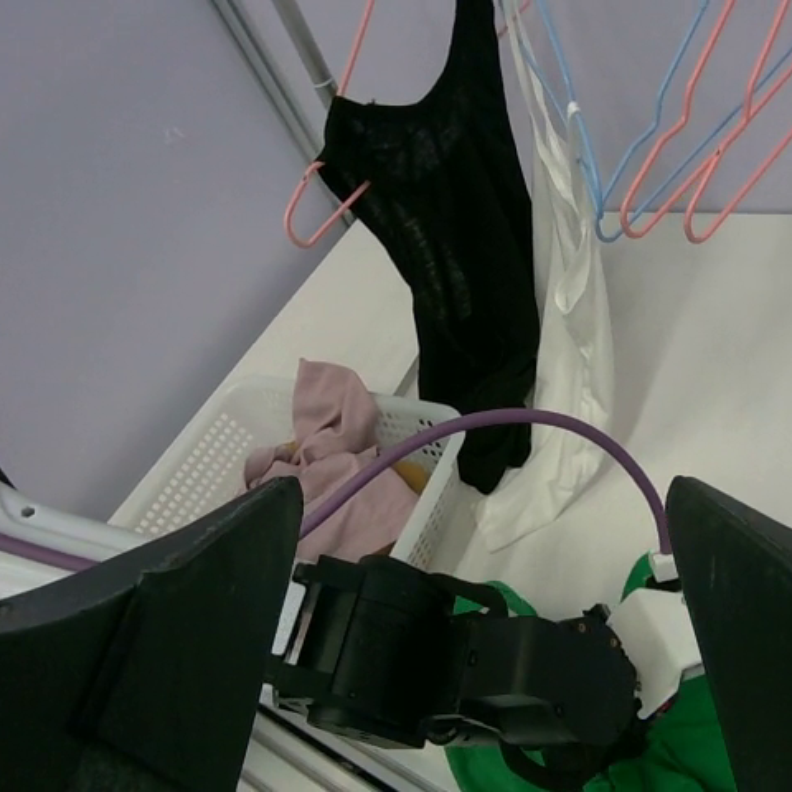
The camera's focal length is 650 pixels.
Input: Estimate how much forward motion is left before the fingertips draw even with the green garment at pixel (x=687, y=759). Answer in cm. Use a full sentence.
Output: The approach depth from the fingertips to the green garment is about 1.5 cm.
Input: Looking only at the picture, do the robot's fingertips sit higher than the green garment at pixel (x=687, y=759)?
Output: Yes.
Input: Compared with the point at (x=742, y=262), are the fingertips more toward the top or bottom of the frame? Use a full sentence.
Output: The fingertips are closer to the bottom edge than the point at (x=742, y=262).
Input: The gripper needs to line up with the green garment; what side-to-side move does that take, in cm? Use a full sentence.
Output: The left/right displacement of the green garment relative to the tool tip is 13.8 cm right.
